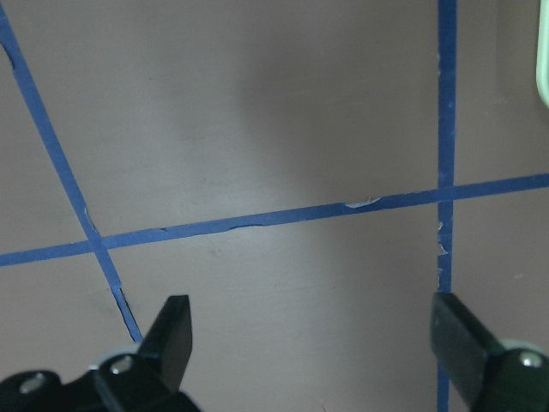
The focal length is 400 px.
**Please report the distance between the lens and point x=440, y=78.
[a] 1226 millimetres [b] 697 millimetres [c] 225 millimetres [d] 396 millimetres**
c

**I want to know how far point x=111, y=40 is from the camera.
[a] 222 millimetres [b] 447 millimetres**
a

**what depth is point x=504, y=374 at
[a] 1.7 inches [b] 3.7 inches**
b

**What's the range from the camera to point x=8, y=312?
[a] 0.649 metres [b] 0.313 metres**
b

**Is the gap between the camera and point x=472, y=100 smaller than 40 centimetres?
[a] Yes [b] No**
a

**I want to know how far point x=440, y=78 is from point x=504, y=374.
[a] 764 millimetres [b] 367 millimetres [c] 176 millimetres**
c

